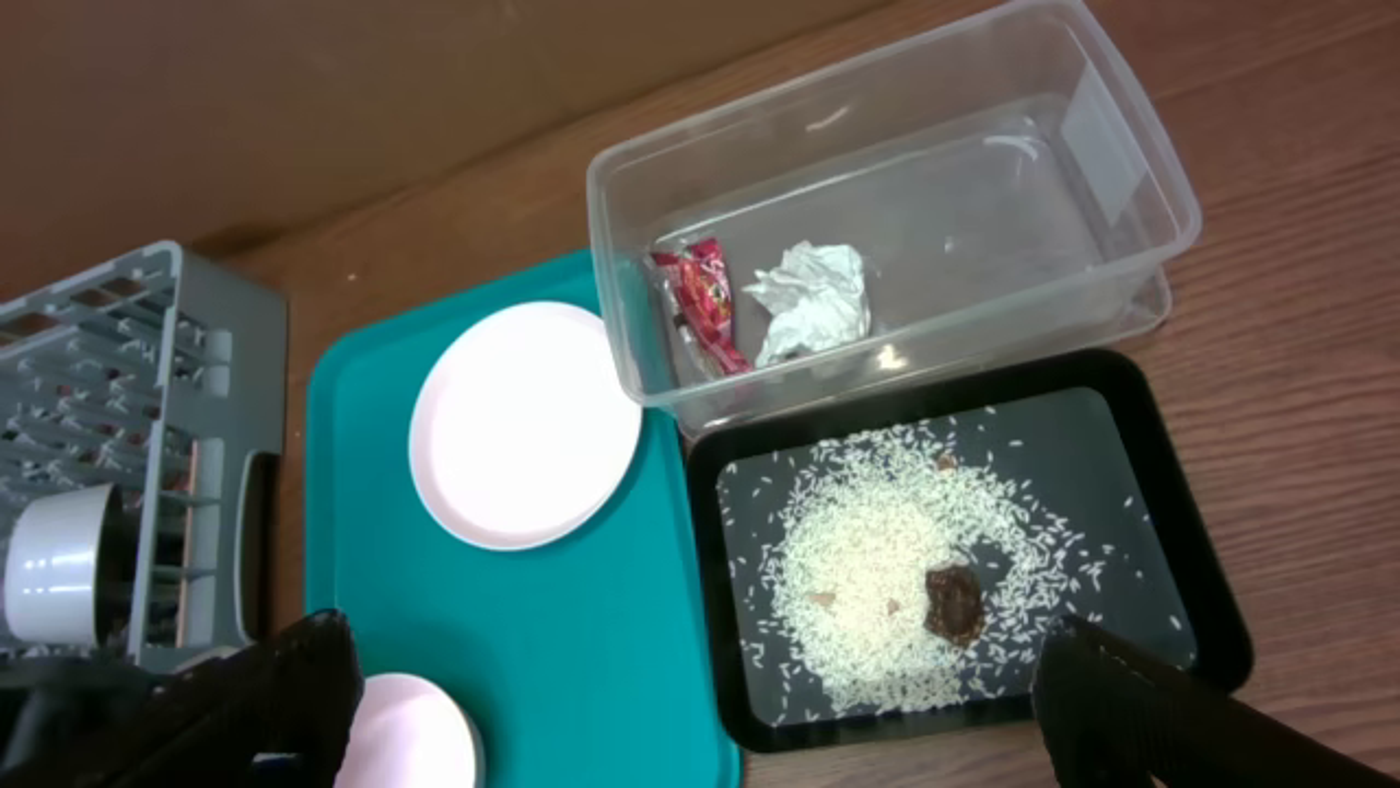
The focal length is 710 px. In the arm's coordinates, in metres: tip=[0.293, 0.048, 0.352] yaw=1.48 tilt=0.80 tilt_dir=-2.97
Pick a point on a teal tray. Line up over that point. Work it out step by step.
Teal tray: at (552, 631)
Where the gripper would land: (853, 640)
Error right in the image ≈ -0.198 m
Error up in the image ≈ 0.005 m
Image right, in the arm's axes = (cos(yaw), sin(yaw)) = (cos(1.48), sin(1.48)) = (0.091, 0.996)
Image up, in the arm's axes = (-sin(yaw), cos(yaw)) = (-0.996, 0.091)
Move = error right × image right + error up × image up = -0.198 × (0.091, 0.996) + 0.005 × (-0.996, 0.091) = (-0.023, -0.197) m
Goal = tip + move = (0.293, 0.048) + (-0.023, -0.197) = (0.270, -0.149) m
Distance to move = √((-0.023)² + (-0.197)²) = 0.198 m
Lined up to begin with (within 0.02 m)? 0.198 ≥ 0.02, so no
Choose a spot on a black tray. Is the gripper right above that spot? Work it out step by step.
Black tray: at (1110, 478)
Where the gripper would land: (853, 640)
Error right in the image ≈ 0.153 m
Error up in the image ≈ 0.089 m
Image right, in the arm's axes = (cos(yaw), sin(yaw)) = (cos(1.48), sin(1.48)) = (0.091, 0.996)
Image up, in the arm's axes = (-sin(yaw), cos(yaw)) = (-0.996, 0.091)
Move = error right × image right + error up × image up = 0.153 × (0.091, 0.996) + 0.089 × (-0.996, 0.091) = (-0.075, 0.160) m
Goal = tip + move = (0.293, 0.048) + (-0.075, 0.160) = (0.218, 0.208) m
Distance to move = √((-0.075)² + 0.160²) = 0.177 m
Lined up (within 0.02 m)? 0.177 ≥ 0.02, so no
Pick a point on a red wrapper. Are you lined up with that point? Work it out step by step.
Red wrapper: at (696, 272)
Where the gripper would land: (853, 640)
Error right in the image ≈ -0.093 m
Error up in the image ≈ 0.251 m
Image right, in the arm's axes = (cos(yaw), sin(yaw)) = (cos(1.48), sin(1.48)) = (0.091, 0.996)
Image up, in the arm's axes = (-sin(yaw), cos(yaw)) = (-0.996, 0.091)
Move = error right × image right + error up × image up = -0.093 × (0.091, 0.996) + 0.251 × (-0.996, 0.091) = (-0.258, -0.070) m
Goal = tip + move = (0.293, 0.048) + (-0.258, -0.070) = (0.035, -0.022) m
Distance to move = √((-0.258)² + (-0.070)²) = 0.267 m
Lined up (within 0.02 m)? 0.267 ≥ 0.02, so no
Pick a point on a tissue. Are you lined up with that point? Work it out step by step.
Tissue: at (810, 292)
Where the gripper would land: (853, 640)
Error right in the image ≈ -0.010 m
Error up in the image ≈ 0.209 m
Image right, in the arm's axes = (cos(yaw), sin(yaw)) = (cos(1.48), sin(1.48)) = (0.091, 0.996)
Image up, in the arm's axes = (-sin(yaw), cos(yaw)) = (-0.996, 0.091)
Move = error right × image right + error up × image up = -0.010 × (0.091, 0.996) + 0.209 × (-0.996, 0.091) = (-0.209, 0.009) m
Goal = tip + move = (0.293, 0.048) + (-0.209, 0.009) = (0.084, 0.057) m
Distance to move = √((-0.209)² + 0.009²) = 0.209 m
Lined up (within 0.02 m)? 0.209 ≥ 0.02, so no
